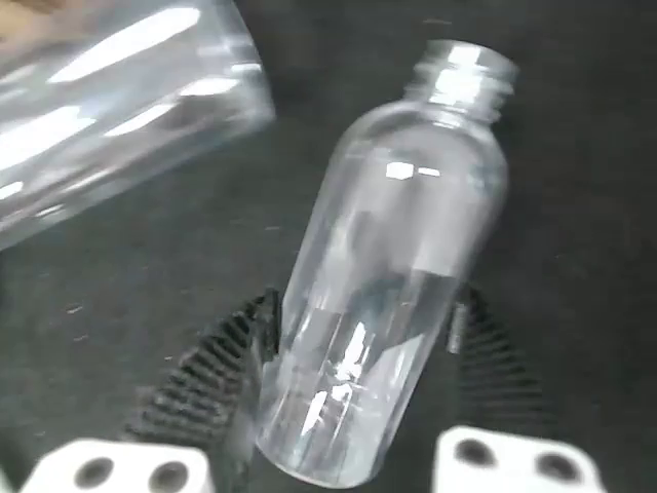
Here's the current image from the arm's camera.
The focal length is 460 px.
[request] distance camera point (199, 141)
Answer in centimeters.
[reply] About 14.0 centimeters.
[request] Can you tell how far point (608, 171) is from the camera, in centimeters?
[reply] About 14.4 centimeters.
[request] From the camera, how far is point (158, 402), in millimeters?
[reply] About 92 millimeters.
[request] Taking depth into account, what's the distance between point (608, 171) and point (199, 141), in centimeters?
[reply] About 12.5 centimeters.
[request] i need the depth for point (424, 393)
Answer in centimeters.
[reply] About 15.9 centimeters.
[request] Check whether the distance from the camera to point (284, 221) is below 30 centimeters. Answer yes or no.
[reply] Yes.
